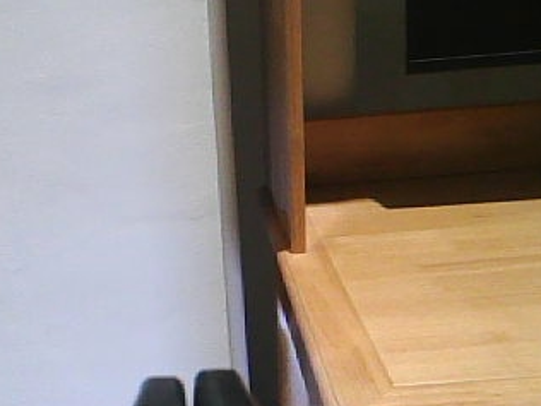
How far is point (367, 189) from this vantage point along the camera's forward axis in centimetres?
102.7

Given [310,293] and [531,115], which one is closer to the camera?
[310,293]

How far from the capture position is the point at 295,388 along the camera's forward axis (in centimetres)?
80.3

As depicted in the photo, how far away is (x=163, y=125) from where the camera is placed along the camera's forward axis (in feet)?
2.576

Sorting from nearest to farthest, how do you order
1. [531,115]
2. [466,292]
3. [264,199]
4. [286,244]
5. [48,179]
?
[466,292], [48,179], [286,244], [264,199], [531,115]

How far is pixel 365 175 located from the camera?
3.493 feet

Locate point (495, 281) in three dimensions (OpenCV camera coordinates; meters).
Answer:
(0.190, 0.067, 0.745)

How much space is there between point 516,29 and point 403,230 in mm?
227

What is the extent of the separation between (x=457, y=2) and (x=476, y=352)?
38.9 cm

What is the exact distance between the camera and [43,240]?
81.1 cm

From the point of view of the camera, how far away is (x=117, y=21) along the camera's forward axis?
751mm

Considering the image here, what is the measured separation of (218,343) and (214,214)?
13.9 centimetres

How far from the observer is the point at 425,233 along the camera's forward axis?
86.6 centimetres

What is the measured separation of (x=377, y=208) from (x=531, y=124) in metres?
0.244

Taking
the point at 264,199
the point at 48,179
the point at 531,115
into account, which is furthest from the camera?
the point at 531,115

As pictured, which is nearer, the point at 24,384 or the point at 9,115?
the point at 9,115

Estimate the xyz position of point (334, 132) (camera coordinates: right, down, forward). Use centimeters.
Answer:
(7.8, -8.6, 105.2)

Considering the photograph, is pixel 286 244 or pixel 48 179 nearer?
pixel 48 179

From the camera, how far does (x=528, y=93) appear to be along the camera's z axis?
108.9cm

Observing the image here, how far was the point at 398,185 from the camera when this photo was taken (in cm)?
103.5

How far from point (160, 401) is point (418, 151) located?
982 millimetres

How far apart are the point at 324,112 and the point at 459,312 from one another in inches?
17.56

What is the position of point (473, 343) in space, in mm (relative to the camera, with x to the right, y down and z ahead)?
(147, 103, 638)
